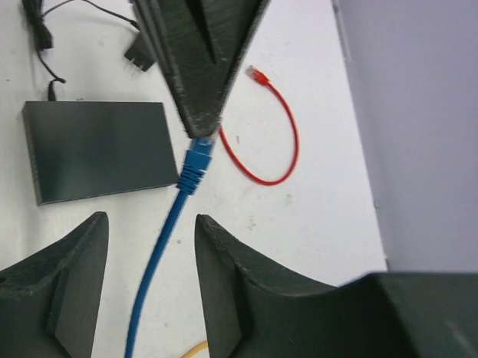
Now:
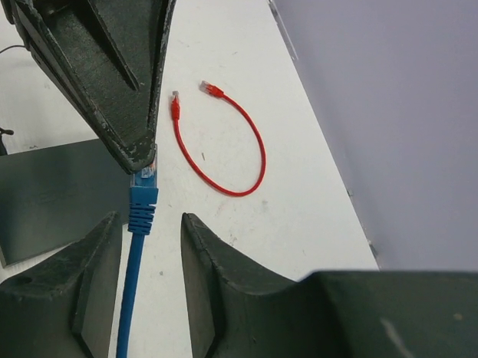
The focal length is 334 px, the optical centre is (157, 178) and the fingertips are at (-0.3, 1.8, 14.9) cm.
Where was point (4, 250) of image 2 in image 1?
[42, 189]
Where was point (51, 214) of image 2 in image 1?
[92, 164]
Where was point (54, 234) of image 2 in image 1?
[89, 183]
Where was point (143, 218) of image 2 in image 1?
[191, 180]
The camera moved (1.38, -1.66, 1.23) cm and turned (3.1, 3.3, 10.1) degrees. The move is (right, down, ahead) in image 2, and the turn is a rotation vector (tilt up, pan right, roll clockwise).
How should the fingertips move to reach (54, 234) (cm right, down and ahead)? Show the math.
Same point in image 1: (89, 183)
Lens distortion: small
Corrected for the turn = (89, 183) rotated by (-3.1, -3.3, -10.1) degrees = (72, 215)
Disparity in y = 215 - 234 = -19 px
Pixels from centre = 215 - 178 = 37 px
Depth = (focal length · move down - pixels from centre · move ahead) / disparity = (334 · (-1.66) - 37 · 1.23) / (-19) = (-554.44 - 45.51) / (-19) = -599.95 / (-19) = 31.6 cm
Right of the camera = (x - centre x) · depth / focal length = (54 - 157) · 31.6 / 334 = -9.7 cm
Down from the camera = (y - centre y) · depth / focal length = (234 - 178) · 31.6 / 334 = 5.3 cm
From the fingertips = (right, down, depth) - fingertips = (-9.7, 5.3, 31.6) - (-0.3, 1.8, 14.9) = (-9.4, 3.5, 16.7) cm
Between the fingers? no
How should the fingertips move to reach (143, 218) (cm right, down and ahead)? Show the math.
Same point in image 1: (191, 180)
Lens distortion: small
Corrected for the turn = (191, 180) rotated by (-3.1, -3.3, -10.1) degrees = (173, 194)
Disparity in x = 173 - 143 = 30 px
Pixels from centre = 173 - 157 = 16 px
Depth = (focal length · move right - pixels from centre · move ahead) / disparity = (334 · 1.38 - 16 · 1.23) / 30 = (460.92 - 19.68) / 30 = 441.24 / 30 = 14.7 cm
Right of the camera = (x - centre x) · depth / focal length = (143 - 157) · 14.7 / 334 = -0.6 cm
Down from the camera = (y - centre y) · depth / focal length = (218 - 178) · 14.7 / 334 = 1.8 cm
From the fingertips = (right, down, depth) - fingertips = (-0.6, 1.8, 14.7) - (-0.3, 1.8, 14.9) = (-0.3, 0.0, -0.2) cm
Between the fingers? yes
